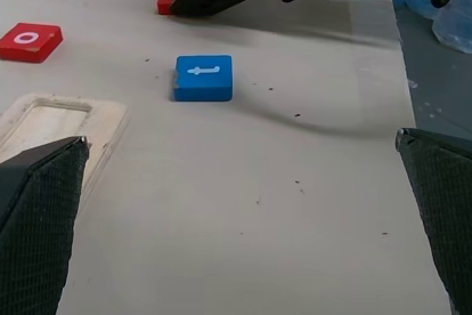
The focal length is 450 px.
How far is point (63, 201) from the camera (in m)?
0.088
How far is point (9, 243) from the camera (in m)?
0.065
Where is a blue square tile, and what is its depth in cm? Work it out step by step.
Position in the image: (205, 80)
Edges: (176, 78), (233, 78)
Apparent size = 233 − 176 = 57 px
Physical size ≈ 3.0 cm
Distance = focal length × physical size / apparent size = 450 × 3.0 / 57 = 23.7 cm
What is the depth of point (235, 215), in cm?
17.7
